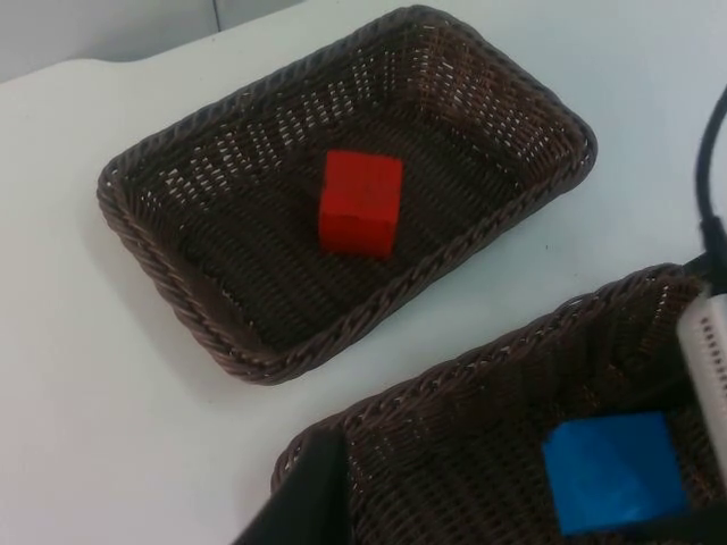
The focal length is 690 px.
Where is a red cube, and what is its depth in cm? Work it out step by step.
Position in the image: (360, 203)
Endpoints: (353, 253), (367, 154)
Apparent span = √((367 - 353)² + (253 - 154)²) = 100 px
True span ≈ 6.6 cm
Depth = focal length · true span / apparent span = 690 · 6.6 / 100 = 45.5 cm
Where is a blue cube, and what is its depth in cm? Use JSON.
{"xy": [613, 470], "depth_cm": 35.4}
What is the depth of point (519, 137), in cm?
50.5
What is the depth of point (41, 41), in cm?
55.9
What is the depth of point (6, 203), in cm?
50.4
